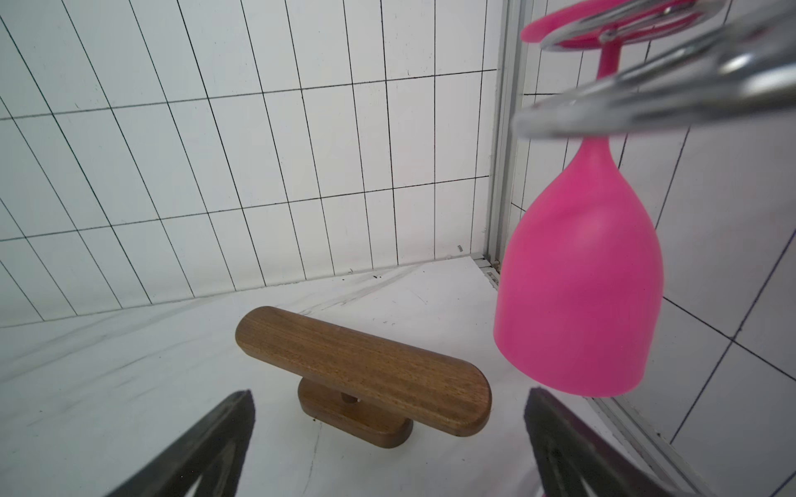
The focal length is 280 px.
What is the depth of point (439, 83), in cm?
44.2
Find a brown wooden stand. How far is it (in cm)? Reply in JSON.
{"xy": [374, 384], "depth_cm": 23.1}
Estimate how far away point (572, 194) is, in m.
0.14
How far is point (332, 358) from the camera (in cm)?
25.4
